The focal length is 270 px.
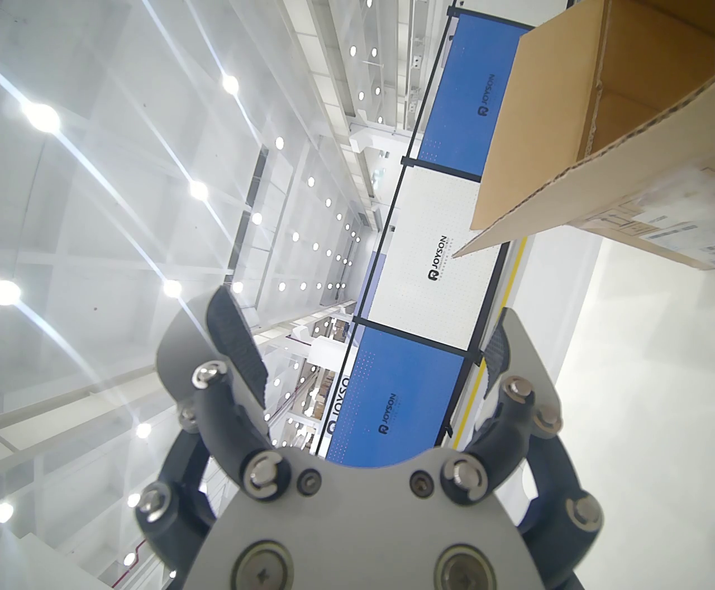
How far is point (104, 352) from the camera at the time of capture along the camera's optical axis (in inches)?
226.49

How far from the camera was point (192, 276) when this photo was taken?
25.124ft

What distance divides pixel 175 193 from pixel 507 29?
7.186 metres

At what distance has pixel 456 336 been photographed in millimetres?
2330

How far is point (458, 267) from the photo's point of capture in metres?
2.309

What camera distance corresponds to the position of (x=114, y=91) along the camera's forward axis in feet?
14.117

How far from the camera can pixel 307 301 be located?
41.868ft

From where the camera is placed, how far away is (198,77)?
5.674 metres

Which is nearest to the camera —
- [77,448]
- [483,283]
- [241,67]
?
[483,283]

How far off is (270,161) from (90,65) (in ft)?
17.409

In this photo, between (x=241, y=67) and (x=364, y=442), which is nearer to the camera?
(x=364, y=442)

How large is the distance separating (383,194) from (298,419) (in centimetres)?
1047.8

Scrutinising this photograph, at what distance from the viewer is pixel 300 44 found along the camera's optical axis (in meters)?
7.671

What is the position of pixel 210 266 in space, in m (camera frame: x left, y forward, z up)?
(4.847, 8.209, 0.915)

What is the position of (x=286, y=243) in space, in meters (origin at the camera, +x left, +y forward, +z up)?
(3.320, 11.203, 2.200)

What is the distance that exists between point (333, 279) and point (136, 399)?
8346mm

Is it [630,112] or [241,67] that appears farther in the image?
[241,67]

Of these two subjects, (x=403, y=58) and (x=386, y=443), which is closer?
(x=386, y=443)

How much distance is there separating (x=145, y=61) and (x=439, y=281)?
267.97 inches

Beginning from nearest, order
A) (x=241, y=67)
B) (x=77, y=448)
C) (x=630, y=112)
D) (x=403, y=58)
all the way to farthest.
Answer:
(x=630, y=112), (x=77, y=448), (x=241, y=67), (x=403, y=58)

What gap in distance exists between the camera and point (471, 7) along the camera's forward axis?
2.189 m

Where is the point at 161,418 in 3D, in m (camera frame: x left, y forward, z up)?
(5.738, 7.183, -3.460)

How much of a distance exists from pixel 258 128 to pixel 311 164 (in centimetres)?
313.5
